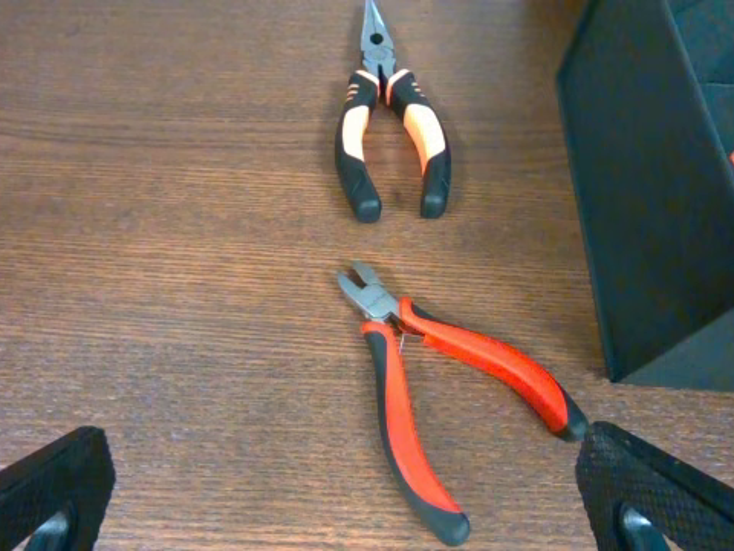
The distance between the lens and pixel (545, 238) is 231 mm.
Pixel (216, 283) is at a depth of 215 mm.
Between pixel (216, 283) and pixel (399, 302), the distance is 81 mm.
